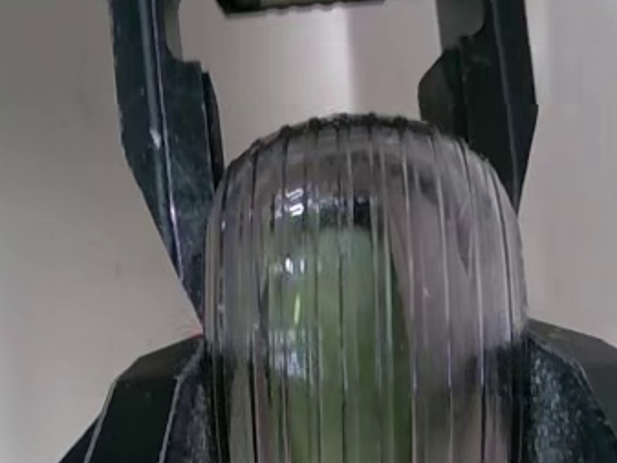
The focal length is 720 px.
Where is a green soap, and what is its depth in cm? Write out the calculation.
Position in the image: (339, 383)
Edges: (271, 380), (408, 373)
Apparent size = sqrt((408 - 271)^2 + (380 - 373)^2) = 137 px
True size: about 1.6 cm
Depth = focal length * true size / apparent size = 720 * 1.6 / 137 = 8.4 cm
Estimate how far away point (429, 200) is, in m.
0.088
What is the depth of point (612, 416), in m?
0.068
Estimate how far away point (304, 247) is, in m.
0.087
